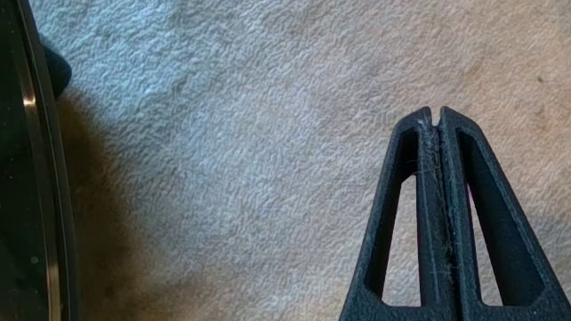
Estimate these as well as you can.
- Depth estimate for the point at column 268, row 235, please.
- The camera is 0.656 metres from the point at column 268, row 235.
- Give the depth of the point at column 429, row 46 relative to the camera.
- The point at column 429, row 46 sits about 0.633 metres away.
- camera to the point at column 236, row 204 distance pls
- Depth: 0.663 metres.
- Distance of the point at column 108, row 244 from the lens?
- About 0.684 metres.
